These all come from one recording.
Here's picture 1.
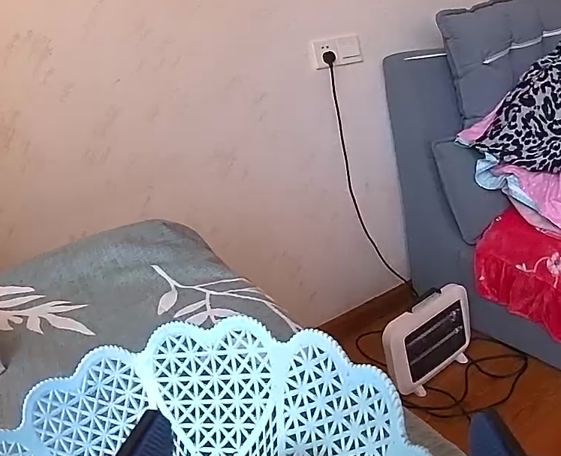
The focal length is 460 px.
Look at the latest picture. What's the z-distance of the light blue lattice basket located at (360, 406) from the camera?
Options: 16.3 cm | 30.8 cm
16.3 cm
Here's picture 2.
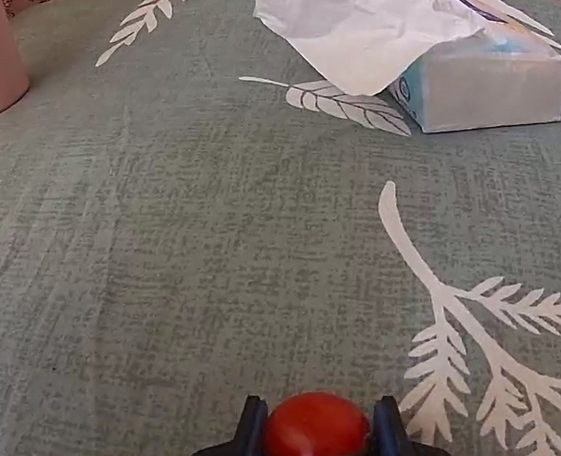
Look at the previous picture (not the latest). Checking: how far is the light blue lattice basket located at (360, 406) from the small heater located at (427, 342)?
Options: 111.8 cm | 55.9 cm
111.8 cm
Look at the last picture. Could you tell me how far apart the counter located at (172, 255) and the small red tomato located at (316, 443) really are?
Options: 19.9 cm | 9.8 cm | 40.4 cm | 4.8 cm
9.8 cm
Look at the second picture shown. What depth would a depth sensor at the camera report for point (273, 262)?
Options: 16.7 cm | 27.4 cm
16.7 cm
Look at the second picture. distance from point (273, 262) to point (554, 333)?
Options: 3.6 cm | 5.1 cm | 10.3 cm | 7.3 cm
10.3 cm
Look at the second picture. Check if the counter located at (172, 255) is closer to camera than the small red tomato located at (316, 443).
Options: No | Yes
No
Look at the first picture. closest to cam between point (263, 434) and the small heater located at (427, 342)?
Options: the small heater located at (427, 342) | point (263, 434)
point (263, 434)
